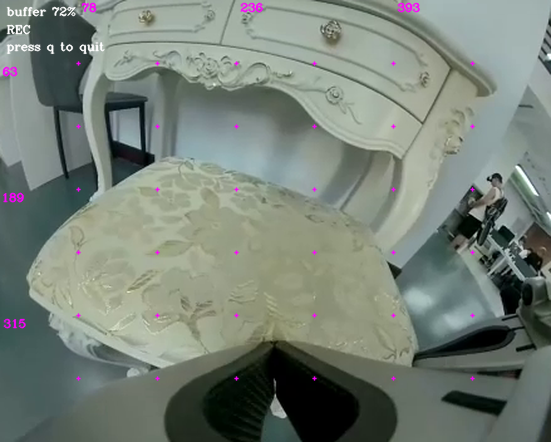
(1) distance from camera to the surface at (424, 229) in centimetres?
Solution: 77.6
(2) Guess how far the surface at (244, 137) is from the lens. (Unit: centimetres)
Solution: 82.7
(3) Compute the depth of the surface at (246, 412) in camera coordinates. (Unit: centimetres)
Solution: 5.9
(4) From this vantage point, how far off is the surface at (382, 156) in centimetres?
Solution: 60.4
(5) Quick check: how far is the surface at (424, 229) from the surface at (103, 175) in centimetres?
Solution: 138.9
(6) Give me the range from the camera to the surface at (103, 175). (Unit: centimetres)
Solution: 57.2
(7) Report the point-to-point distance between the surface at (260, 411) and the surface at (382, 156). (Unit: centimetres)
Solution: 72.9
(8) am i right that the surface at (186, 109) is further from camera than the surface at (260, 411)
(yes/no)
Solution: Yes
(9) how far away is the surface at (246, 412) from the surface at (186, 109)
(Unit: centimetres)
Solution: 106.8
